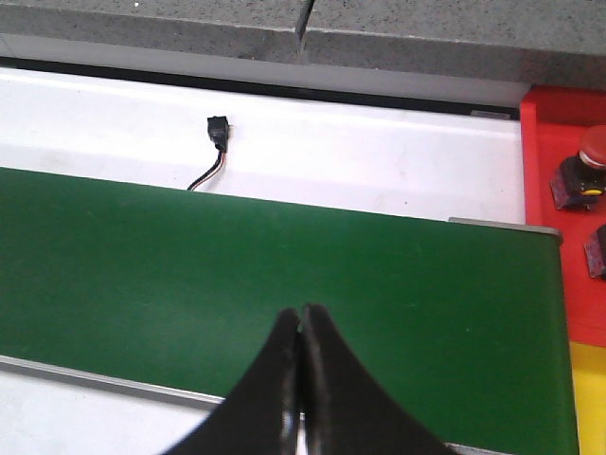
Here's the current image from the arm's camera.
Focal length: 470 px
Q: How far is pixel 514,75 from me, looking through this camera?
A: Approximately 42.0 cm.
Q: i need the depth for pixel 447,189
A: Approximately 43.9 cm.
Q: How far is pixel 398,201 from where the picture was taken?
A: Approximately 43.6 cm.
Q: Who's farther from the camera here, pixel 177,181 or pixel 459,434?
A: Pixel 177,181.
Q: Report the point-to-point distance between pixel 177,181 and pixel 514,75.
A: Approximately 33.0 cm.
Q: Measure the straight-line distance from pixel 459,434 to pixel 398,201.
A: Approximately 21.6 cm.
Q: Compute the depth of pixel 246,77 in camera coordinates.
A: Approximately 51.3 cm.
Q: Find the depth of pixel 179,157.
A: Approximately 48.1 cm.
